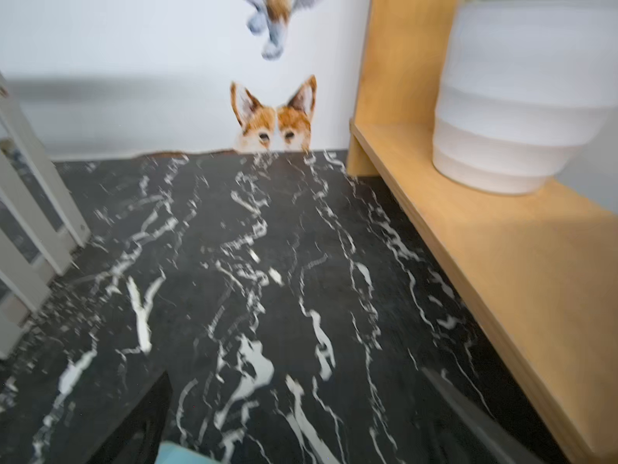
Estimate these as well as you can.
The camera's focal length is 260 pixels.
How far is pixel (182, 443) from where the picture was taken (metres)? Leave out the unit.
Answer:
0.149
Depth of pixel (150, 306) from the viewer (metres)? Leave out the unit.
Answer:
0.214
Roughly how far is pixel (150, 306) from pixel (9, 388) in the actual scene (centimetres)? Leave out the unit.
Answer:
9.4
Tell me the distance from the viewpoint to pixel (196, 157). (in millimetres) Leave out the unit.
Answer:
432
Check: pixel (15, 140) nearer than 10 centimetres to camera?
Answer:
No.
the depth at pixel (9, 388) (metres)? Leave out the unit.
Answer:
0.161
